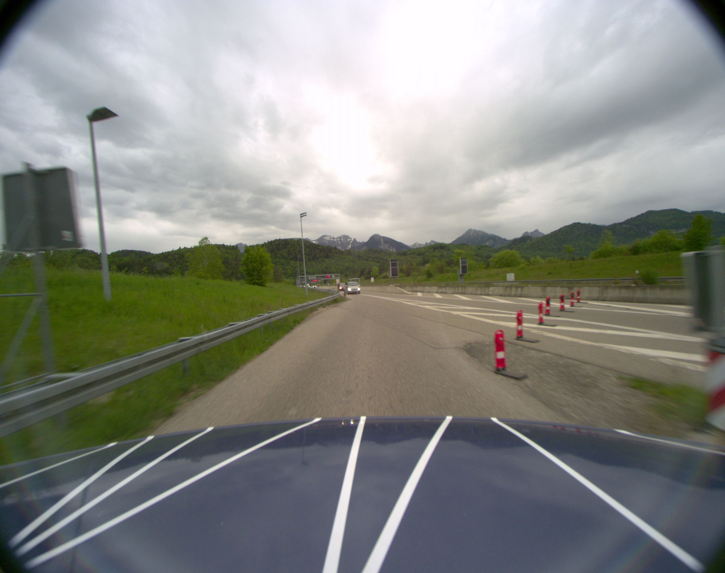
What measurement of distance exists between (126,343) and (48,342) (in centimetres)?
113

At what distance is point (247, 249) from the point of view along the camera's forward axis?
3424 cm

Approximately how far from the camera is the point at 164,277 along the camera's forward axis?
21.4 metres

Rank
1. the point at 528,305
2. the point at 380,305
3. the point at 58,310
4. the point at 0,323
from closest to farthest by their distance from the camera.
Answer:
the point at 0,323, the point at 58,310, the point at 528,305, the point at 380,305

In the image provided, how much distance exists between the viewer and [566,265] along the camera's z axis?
4374cm

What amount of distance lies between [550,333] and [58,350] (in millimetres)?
11409

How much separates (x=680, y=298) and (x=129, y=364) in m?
20.0

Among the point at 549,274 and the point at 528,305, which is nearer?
the point at 528,305

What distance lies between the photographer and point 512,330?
7979 millimetres

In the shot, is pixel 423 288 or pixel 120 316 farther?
pixel 423 288

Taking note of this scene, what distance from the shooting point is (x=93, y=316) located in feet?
22.6

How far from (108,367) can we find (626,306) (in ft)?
63.0

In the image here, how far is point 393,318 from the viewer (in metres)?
11.6

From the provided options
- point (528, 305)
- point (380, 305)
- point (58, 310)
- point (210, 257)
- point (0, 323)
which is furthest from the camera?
point (210, 257)

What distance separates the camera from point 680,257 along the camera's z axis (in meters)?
31.3

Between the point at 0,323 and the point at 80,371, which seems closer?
the point at 80,371

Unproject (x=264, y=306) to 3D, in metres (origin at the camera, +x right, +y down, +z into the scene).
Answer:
(-6.50, 1.11, 16.68)

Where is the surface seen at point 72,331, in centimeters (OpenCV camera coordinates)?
(-664, 96, 580)

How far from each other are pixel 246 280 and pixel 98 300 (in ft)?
92.6

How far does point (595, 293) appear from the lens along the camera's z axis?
14.9 metres

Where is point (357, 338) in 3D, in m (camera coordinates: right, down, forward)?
(-0.20, 1.54, 7.96)

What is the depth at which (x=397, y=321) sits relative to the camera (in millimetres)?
10862

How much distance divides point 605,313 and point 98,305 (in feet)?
59.3
